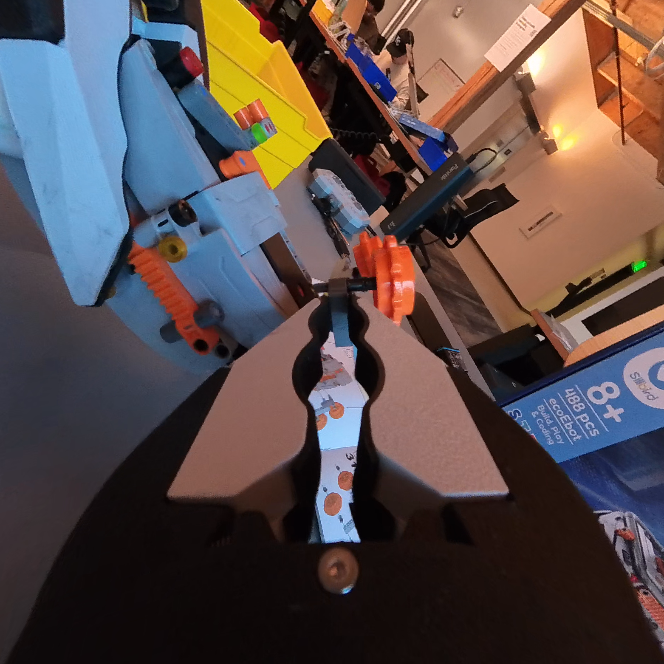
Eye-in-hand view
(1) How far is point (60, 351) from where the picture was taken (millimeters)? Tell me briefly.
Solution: In camera coordinates, point (60, 351) has a depth of 170 mm.
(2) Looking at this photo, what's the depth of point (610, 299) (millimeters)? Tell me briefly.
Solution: From the viewpoint of this photo, point (610, 299) is 3612 mm away.
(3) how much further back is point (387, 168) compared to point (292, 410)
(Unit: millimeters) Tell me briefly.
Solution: Subtracting the depth of point (292, 410) from that of point (387, 168) gives 3243 mm.
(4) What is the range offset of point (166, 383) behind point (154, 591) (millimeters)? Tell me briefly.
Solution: Behind point (154, 591), at a greater camera distance, sits point (166, 383), by 147 mm.
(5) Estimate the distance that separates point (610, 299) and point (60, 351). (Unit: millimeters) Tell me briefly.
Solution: The 3D distance between point (610, 299) and point (60, 351) comes to 4695 mm.
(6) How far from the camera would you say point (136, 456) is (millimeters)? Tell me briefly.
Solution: Looking through the camera, point (136, 456) is about 73 mm away.
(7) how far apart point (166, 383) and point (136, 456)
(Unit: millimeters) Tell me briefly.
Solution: Measured in 3D, the distance from point (166, 383) to point (136, 456) is 133 mm.
